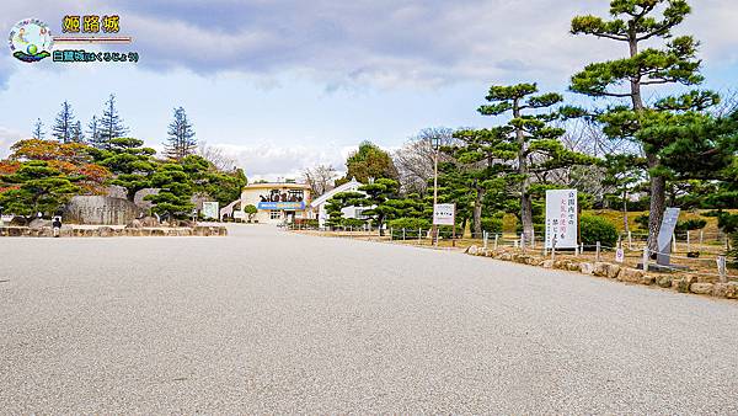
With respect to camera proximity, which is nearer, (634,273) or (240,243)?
(634,273)

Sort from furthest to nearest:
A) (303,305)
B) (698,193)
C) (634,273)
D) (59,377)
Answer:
(698,193), (634,273), (303,305), (59,377)

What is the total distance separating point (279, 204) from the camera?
62000 millimetres

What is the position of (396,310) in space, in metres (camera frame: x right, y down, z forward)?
(0.32, 1.18, 5.89)

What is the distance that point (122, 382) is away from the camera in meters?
3.29

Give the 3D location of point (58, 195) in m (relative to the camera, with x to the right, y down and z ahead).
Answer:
(-16.27, -0.68, 26.78)

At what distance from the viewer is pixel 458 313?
5.84m

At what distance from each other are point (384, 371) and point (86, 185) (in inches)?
1277

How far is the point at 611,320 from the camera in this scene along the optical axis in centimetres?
566

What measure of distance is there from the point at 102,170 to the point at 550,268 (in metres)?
27.6

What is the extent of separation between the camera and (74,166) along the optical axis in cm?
2923

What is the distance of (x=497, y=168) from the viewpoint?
852 inches

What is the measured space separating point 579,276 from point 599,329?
5.66 m

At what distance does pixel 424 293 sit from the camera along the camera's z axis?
23.9 ft

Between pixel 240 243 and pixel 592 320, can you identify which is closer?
pixel 592 320

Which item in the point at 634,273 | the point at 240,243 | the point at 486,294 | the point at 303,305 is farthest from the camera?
the point at 240,243

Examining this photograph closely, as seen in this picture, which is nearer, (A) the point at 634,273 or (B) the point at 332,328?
(B) the point at 332,328

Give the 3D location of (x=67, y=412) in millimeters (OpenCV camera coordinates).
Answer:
(-1670, 1133, 2828)

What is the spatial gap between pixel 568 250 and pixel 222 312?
13387 mm

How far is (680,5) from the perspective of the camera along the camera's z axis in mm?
11969

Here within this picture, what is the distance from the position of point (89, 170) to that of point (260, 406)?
3117 cm

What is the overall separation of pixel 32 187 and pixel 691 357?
2905 centimetres

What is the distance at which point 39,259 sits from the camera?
37.0 ft
